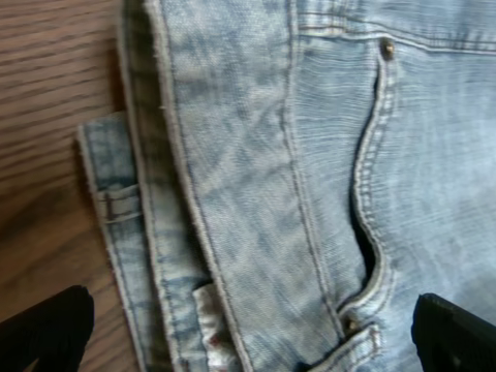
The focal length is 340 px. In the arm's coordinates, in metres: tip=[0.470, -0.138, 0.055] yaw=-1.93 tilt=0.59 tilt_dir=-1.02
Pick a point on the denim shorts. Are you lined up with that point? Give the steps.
Denim shorts: at (355, 163)
Going straight down, the gripper lands at: (243, 298)
Gap right in the picture ≈ 0.064 m
Gap up in the picture ≈ 0.044 m
Picture right, in the arm's axes = (cos(yaw), sin(yaw)) = (cos(-1.93), sin(-1.93)) = (-0.352, -0.936)
Picture up, in the arm's axes = (-sin(yaw), cos(yaw)) = (0.936, -0.352)
Move = gap right × picture right + gap up × picture up = 0.064 × (-0.352, -0.936) + 0.044 × (0.936, -0.352) = (0.019, -0.075) m
Target = tip + move = (0.470, -0.138) + (0.019, -0.075) = (0.489, -0.213) m
Length of the move = √(0.019² + (-0.075)²) = 0.077 m
Lined up (within 0.02 m)? 0.077 ≥ 0.02, so no
